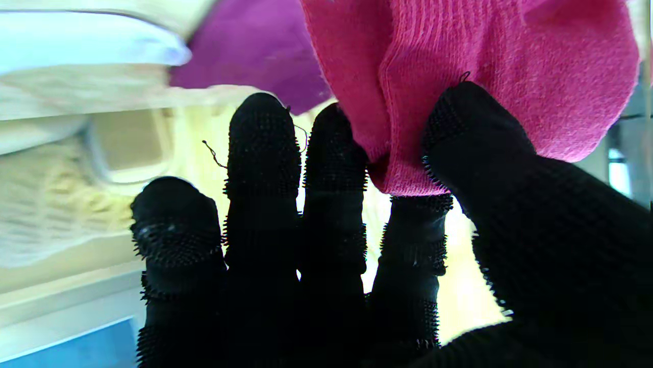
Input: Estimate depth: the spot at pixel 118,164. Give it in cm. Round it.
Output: 43 cm
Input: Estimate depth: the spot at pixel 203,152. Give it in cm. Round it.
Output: 49 cm
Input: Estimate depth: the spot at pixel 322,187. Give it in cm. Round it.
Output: 10 cm
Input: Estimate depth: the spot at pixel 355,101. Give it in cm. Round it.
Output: 9 cm
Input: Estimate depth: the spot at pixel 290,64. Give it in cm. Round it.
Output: 32 cm
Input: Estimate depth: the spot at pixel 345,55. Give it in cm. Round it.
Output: 9 cm
